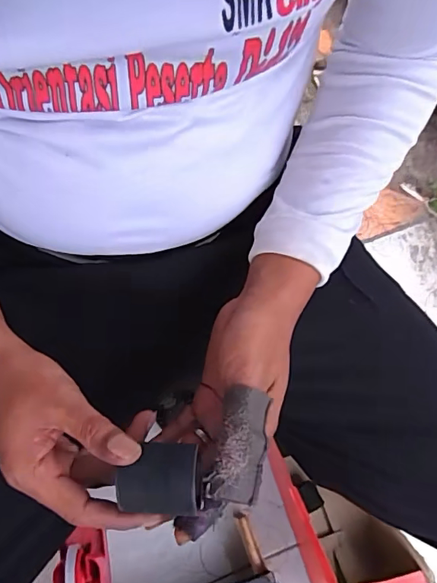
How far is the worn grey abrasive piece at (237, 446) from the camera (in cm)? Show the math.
Opposite edges: (254, 388), (225, 508)
Real size ≈ 7.6 cm
Apparent size = √((254 − 225)² + (508 − 388)²) = 123 px
Focal length ≈ 460 px
Depth = focal length × real size ÷ apparent size = 460 × 7.6 ÷ 123 = 28.4 cm
